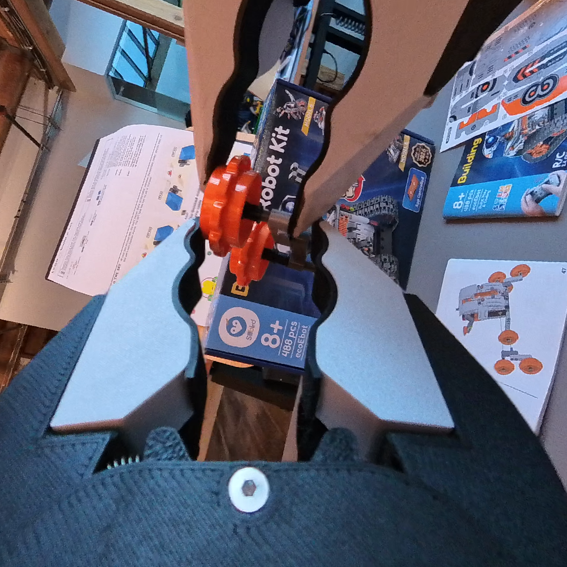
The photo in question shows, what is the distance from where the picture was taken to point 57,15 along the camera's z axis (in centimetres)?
343.2

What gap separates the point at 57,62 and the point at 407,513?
16.305 feet

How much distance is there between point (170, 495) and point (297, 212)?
0.303 feet

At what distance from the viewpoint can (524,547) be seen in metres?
0.05

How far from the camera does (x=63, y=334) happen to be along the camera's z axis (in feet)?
0.26

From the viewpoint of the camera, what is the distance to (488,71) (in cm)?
38.1

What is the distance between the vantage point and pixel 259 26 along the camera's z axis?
0.329 ft

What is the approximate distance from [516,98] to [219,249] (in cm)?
37.1

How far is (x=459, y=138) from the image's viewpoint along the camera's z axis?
1.317 ft

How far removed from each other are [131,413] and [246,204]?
3.19 inches

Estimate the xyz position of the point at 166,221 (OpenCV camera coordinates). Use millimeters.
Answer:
(-178, -98, 493)

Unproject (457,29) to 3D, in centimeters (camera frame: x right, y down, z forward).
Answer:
(4.2, -6.3, 8.1)

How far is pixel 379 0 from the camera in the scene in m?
0.08

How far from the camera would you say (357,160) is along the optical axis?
0.347 ft

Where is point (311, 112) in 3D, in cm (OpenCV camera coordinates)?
(3.0, -20.4, 38.6)

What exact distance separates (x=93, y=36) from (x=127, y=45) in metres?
0.41

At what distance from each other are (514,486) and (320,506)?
0.105 feet

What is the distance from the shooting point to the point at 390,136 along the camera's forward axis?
102 millimetres
